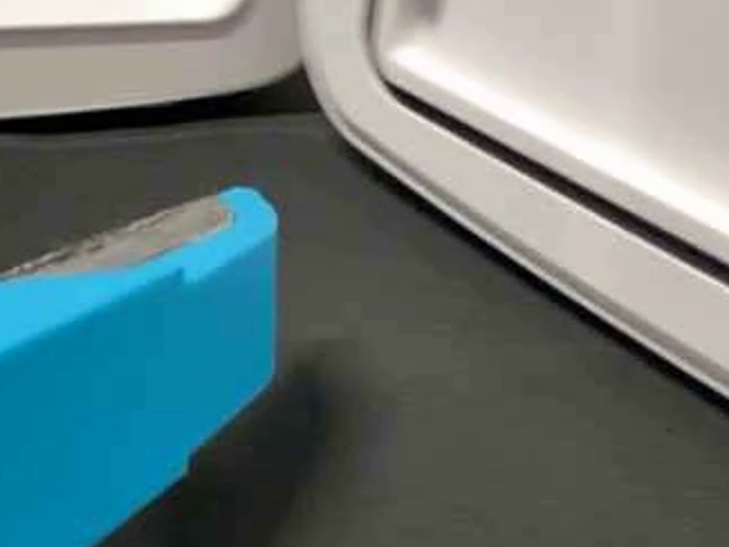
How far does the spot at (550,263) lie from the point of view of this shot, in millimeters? 227 millimeters
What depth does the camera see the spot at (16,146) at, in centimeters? 26.8 centimeters
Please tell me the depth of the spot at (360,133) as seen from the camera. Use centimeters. 26.2 centimeters
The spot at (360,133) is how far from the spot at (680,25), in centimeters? 9.0 centimeters
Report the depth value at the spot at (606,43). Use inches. 8.1 inches
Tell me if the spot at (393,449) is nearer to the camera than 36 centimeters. yes
